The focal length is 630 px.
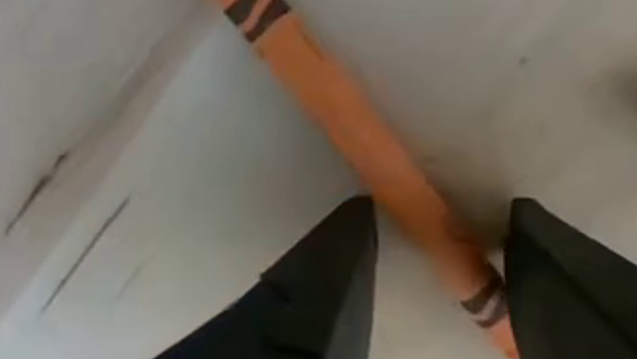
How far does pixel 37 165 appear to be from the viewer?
0.104m

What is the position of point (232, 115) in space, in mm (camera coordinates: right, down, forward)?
(-13, -10, 101)

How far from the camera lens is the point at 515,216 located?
9.7 centimetres

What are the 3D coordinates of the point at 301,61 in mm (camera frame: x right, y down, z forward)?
(-2, -18, 94)

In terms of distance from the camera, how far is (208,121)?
10.1 centimetres

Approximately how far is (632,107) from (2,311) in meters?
0.108

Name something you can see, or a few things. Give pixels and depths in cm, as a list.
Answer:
- orange crayon (336, 101): 9.5 cm

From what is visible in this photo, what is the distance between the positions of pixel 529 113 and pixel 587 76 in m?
0.011

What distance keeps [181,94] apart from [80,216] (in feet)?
0.084

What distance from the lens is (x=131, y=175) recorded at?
10.4cm

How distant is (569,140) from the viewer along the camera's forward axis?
10.1 cm

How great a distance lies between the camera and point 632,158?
0.331 feet

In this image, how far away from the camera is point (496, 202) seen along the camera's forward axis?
10.3 cm

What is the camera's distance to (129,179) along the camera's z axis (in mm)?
104
